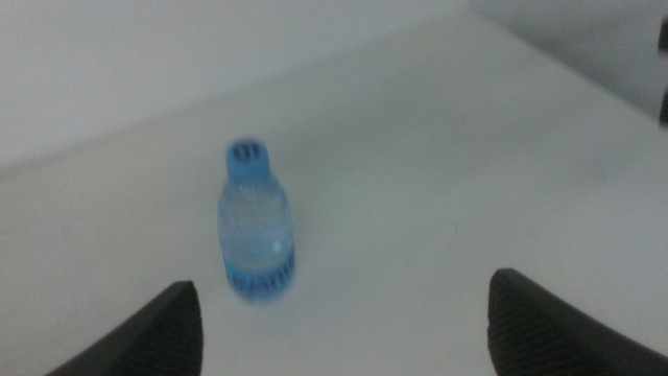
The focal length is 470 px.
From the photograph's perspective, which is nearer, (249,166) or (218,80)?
(249,166)

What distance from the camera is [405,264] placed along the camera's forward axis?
479 mm

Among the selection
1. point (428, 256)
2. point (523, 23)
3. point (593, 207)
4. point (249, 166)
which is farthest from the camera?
point (523, 23)

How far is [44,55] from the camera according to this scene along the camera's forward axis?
1.622 feet

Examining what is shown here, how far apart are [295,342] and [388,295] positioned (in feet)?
0.33

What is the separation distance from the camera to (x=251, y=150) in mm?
347

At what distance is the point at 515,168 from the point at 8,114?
1.901 feet

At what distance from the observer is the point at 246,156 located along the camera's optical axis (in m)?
0.34

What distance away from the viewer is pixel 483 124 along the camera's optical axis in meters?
0.64

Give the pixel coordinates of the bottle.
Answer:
[256,226]

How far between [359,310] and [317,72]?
1.319 feet

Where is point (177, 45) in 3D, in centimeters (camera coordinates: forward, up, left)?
(57.4, 17.2, 18.8)

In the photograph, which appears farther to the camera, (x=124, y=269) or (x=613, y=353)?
(x=124, y=269)

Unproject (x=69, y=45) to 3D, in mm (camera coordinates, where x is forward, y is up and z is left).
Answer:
(502, 150, 279)

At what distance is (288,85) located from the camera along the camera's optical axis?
69.4 cm

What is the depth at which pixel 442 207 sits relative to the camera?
1.752ft

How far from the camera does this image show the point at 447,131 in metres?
0.63

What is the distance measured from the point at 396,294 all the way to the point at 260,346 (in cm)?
13.5
